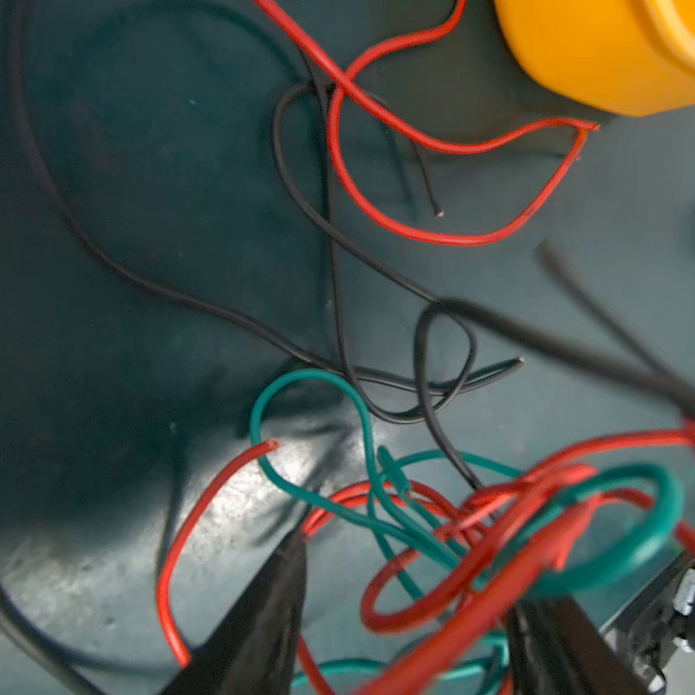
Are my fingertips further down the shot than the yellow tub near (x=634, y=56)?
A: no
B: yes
B
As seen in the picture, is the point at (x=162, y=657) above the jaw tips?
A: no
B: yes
A
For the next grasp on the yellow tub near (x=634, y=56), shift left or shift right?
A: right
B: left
A
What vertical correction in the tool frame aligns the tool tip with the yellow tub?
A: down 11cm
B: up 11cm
B
